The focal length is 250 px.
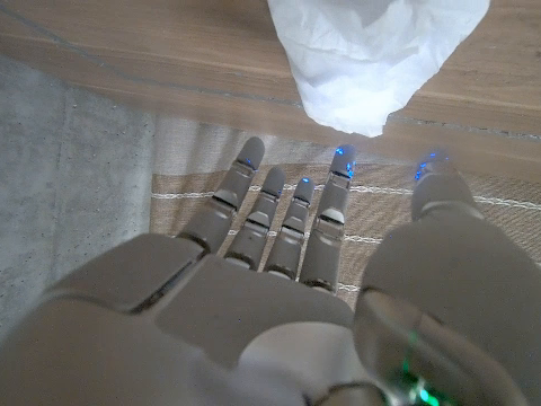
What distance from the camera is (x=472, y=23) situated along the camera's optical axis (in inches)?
4.83

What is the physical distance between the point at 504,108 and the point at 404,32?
142mm

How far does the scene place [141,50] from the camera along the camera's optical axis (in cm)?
28.7

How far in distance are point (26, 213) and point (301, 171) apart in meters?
0.546

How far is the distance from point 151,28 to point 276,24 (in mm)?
130

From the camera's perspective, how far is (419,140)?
0.359 meters

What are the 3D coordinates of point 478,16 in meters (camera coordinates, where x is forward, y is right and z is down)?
(0.118, 0.105, -0.087)

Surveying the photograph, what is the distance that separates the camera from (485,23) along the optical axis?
0.123 meters

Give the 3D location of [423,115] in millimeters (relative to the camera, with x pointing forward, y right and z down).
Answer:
(262, 168, -88)

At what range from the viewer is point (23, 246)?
54.1 cm

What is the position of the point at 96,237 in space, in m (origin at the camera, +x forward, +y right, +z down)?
(0.678, -0.424, 0.081)

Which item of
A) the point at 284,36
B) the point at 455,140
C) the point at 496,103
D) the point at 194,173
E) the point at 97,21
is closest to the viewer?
the point at 284,36

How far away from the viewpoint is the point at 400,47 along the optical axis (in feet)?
0.504

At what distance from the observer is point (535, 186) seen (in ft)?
1.460

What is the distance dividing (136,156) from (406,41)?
745mm

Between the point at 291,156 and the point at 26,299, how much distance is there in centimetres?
60.6

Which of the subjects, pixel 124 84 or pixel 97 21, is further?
pixel 124 84

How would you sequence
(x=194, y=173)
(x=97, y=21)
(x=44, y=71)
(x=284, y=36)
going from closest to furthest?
(x=284, y=36) < (x=97, y=21) < (x=44, y=71) < (x=194, y=173)

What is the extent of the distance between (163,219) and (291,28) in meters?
0.669

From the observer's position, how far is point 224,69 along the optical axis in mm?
282

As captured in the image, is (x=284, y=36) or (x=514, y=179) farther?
(x=514, y=179)

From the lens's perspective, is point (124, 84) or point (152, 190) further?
point (152, 190)

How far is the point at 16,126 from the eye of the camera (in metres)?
0.501
